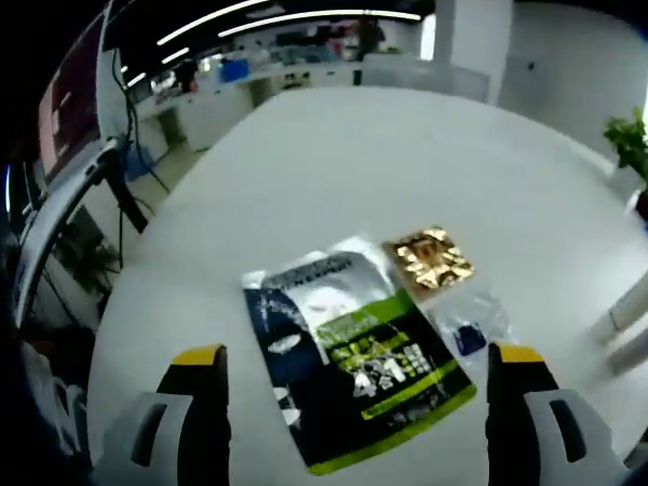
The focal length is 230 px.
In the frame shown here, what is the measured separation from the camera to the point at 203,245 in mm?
221

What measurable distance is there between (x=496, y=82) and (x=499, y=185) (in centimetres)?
252.5

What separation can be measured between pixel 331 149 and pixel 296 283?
23.7 cm

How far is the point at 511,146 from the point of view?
1.167 ft

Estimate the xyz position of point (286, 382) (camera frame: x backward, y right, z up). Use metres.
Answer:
(-0.126, -0.026, -0.088)

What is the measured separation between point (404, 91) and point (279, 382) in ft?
3.019

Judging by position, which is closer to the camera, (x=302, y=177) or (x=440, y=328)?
(x=440, y=328)

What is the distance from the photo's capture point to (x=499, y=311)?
0.449ft

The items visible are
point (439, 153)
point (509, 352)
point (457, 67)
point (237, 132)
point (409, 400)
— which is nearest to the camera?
point (509, 352)

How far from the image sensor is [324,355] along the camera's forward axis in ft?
0.445

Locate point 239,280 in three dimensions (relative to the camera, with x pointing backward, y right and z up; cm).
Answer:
(-18.7, -7.4, -3.1)

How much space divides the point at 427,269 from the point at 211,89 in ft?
8.420

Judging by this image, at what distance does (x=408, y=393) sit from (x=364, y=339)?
0.155 ft

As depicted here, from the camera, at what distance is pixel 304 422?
0.107 metres

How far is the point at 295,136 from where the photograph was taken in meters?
0.386

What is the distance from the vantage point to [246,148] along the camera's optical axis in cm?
37.9

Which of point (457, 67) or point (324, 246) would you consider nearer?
point (324, 246)

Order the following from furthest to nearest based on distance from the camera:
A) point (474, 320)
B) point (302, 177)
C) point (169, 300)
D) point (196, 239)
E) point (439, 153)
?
point (439, 153) > point (302, 177) > point (196, 239) > point (169, 300) > point (474, 320)

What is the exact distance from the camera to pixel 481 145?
1.128 ft

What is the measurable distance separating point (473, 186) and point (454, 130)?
0.237m

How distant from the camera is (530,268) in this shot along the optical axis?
157mm

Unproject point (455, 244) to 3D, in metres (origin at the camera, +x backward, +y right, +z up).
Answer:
(-0.188, 0.121, -0.001)

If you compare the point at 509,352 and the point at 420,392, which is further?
the point at 420,392
